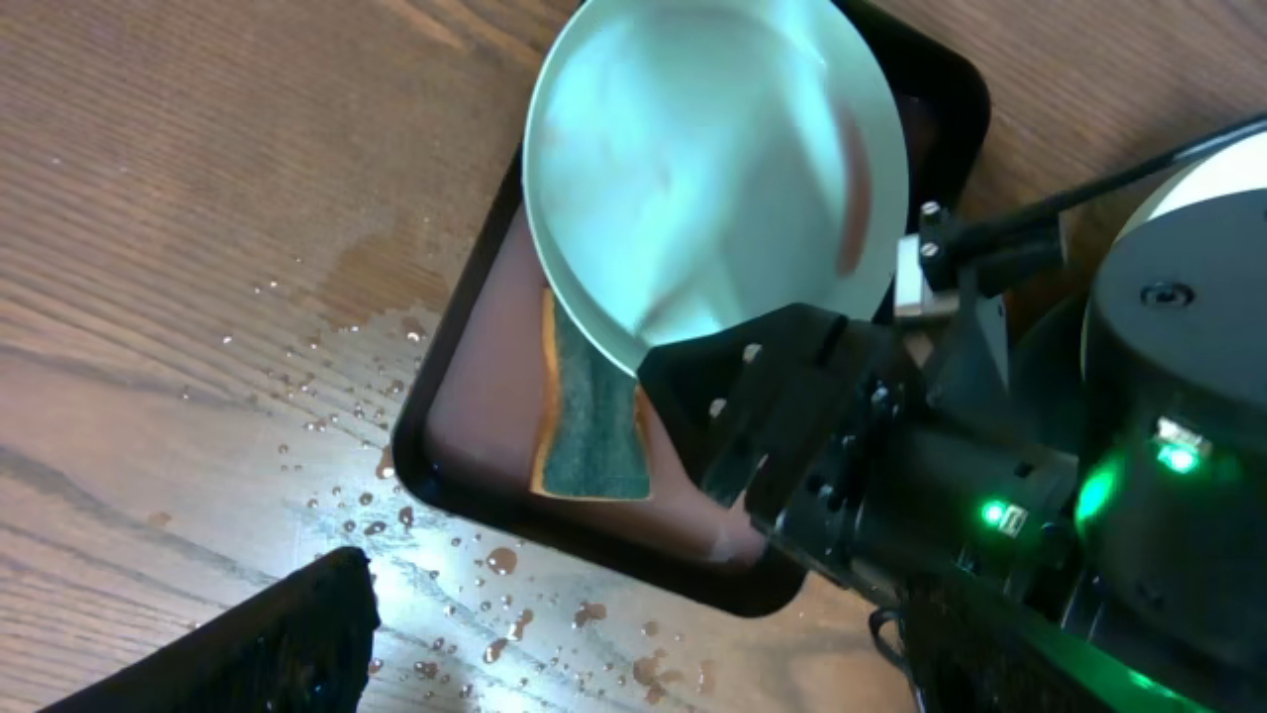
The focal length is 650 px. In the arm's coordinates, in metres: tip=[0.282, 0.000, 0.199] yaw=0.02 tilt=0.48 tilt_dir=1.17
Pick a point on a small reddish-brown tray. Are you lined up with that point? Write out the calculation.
Small reddish-brown tray: pixel (486, 397)
Going straight down, the gripper lands at: (544, 422)
Error right in the picture ~ -0.026 m
Error up in the picture ~ 0.012 m
Picture right, in the arm's axes = (cos(yaw), sin(yaw)) = (cos(0.02), sin(0.02)) = (1.000, 0.020)
Picture up, in the arm's axes = (-sin(yaw), cos(yaw)) = (-0.020, 1.000)
Move = error right * picture right + error up * picture up = -0.026 * (1.000, 0.020) + 0.012 * (-0.020, 1.000) = (-0.026, 0.011) m
Goal = tip + move = (0.282, 0.000) + (-0.026, 0.011) = (0.256, 0.011) m
Length of the move = sqrt((-0.026)**2 + 0.011**2) = 0.028 m
Lined up (within 0.02 m)? 0.028 >= 0.02, so no
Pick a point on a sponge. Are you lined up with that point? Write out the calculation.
Sponge: pixel (590, 428)
Going straight down, the gripper lands at: (544, 422)
Error right in the picture ~ 0.020 m
Error up in the picture ~ -0.001 m
Picture right, in the arm's axes = (cos(yaw), sin(yaw)) = (cos(0.02), sin(0.02)) = (1.000, 0.020)
Picture up, in the arm's axes = (-sin(yaw), cos(yaw)) = (-0.020, 1.000)
Move = error right * picture right + error up * picture up = 0.020 * (1.000, 0.020) + (-0.001) * (-0.020, 1.000) = (0.020, -0.001) m
Goal = tip + move = (0.282, 0.000) + (0.020, -0.001) = (0.302, -0.001) m
Length of the move = sqrt(0.020**2 + (-0.001)**2) = 0.02002 m
Lined up (within 0.02 m)? 0.02002 >= 0.02, so no
